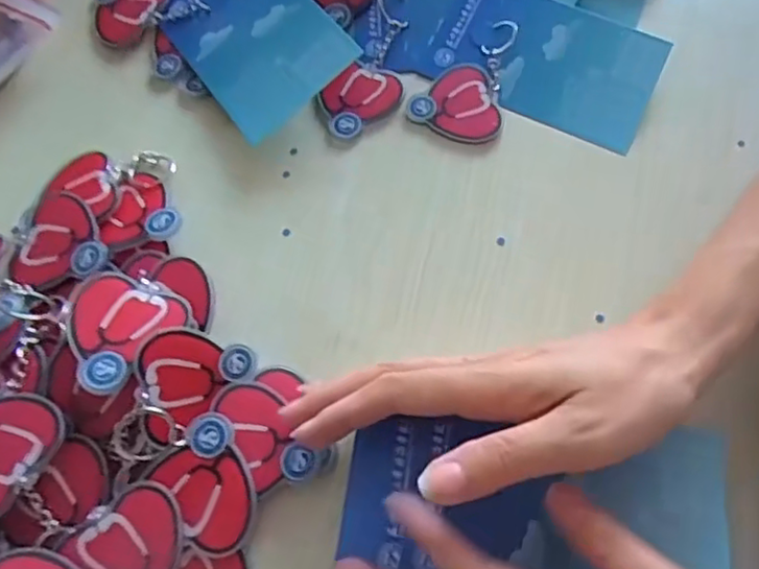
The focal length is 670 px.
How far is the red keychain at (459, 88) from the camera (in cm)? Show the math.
Edge pixels: (409, 120), (518, 25)
True size ~ 8.7 cm
Size in pixels = sqrt((518 - 409)**2 + (120 - 25)**2) = 145 px
Distance from the camera = focal length * true size / size in pixels = 670 * 8.7 / 145 = 40.2 cm
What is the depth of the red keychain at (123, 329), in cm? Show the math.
Edge pixels: (79, 387), (176, 295)
True size ~ 6.2 cm
Size in pixels = sqrt((176 - 79)**2 + (387 - 295)**2) = 134 px
Distance from the camera = focal length * true size / size in pixels = 670 * 6.2 / 134 = 31.0 cm
